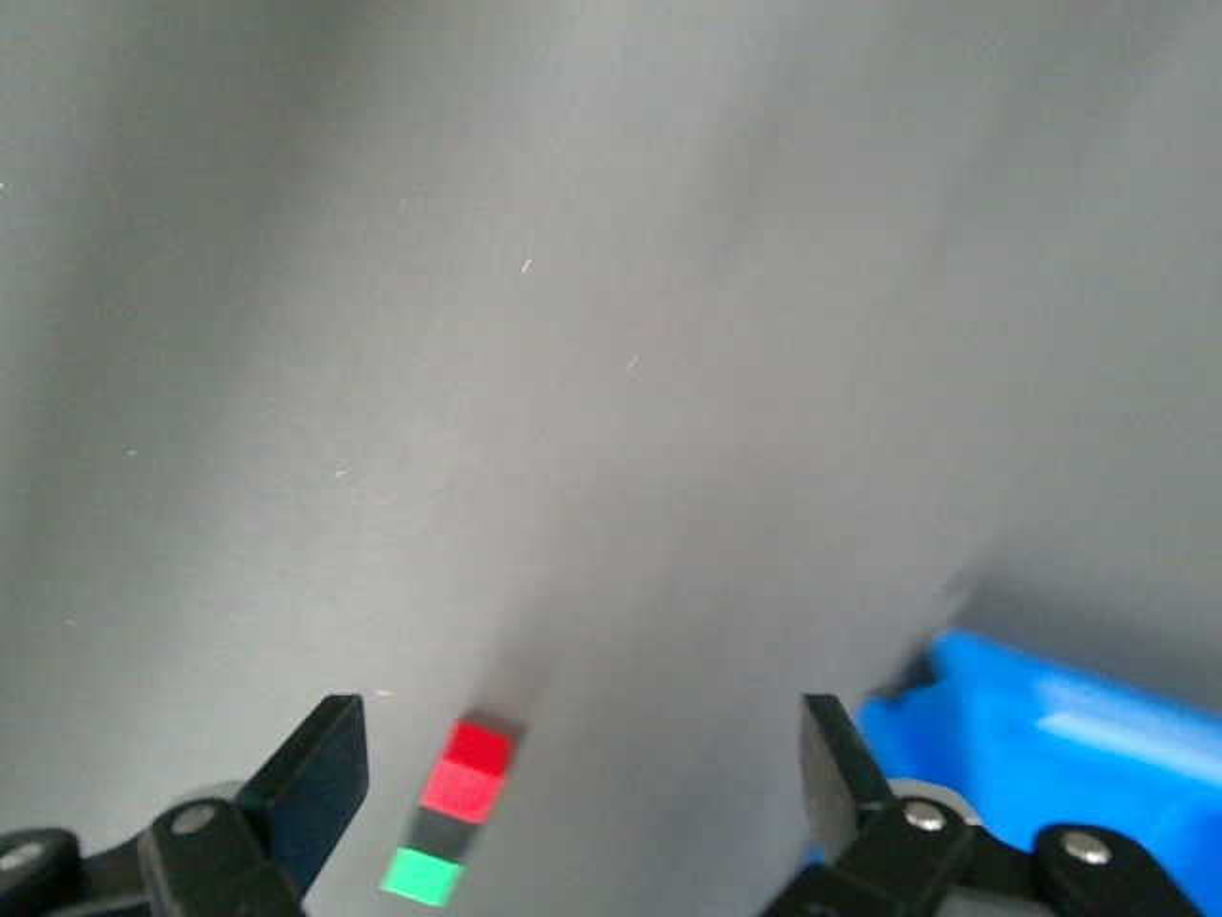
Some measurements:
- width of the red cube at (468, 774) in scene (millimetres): 37
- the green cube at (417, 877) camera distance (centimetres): 43.3
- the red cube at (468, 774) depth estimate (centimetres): 40.9
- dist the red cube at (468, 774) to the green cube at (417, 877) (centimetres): 8.3
